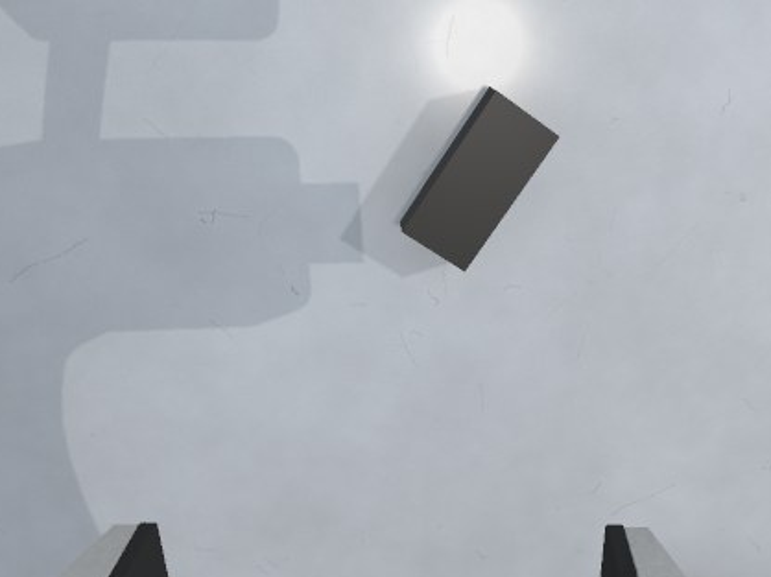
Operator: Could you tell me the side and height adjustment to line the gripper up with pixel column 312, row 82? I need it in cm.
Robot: About 4.5 centimeters to the left and 3.0 centimeters up.
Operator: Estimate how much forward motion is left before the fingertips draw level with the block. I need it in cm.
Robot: About 20.6 centimeters, forward only.
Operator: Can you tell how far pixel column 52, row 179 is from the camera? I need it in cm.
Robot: The camera is 28.2 centimeters from pixel column 52, row 179.
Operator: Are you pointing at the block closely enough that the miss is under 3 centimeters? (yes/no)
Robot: Yes.
